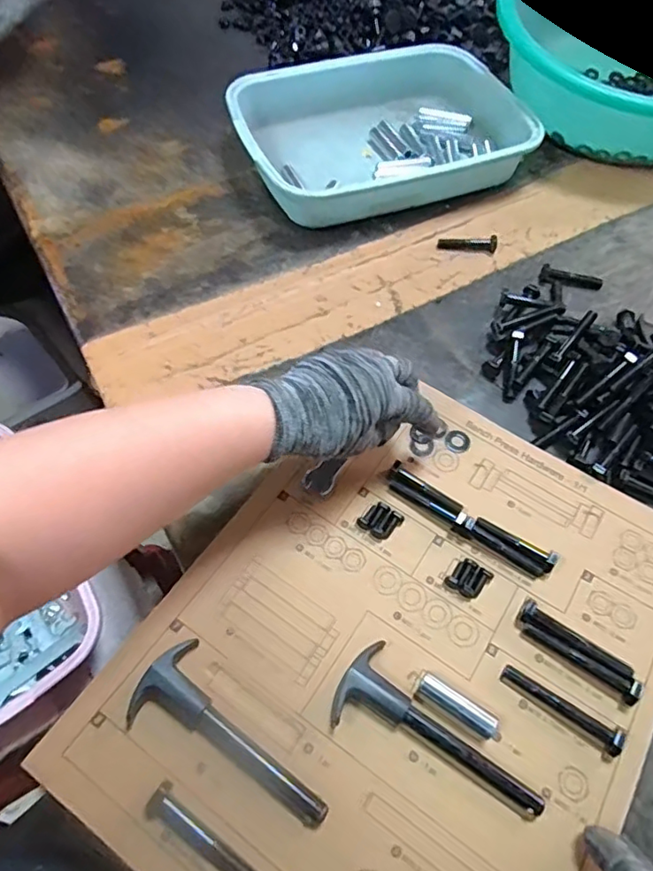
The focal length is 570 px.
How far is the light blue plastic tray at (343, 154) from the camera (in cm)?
65.2
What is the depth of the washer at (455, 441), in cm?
45.7
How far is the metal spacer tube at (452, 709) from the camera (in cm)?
35.4
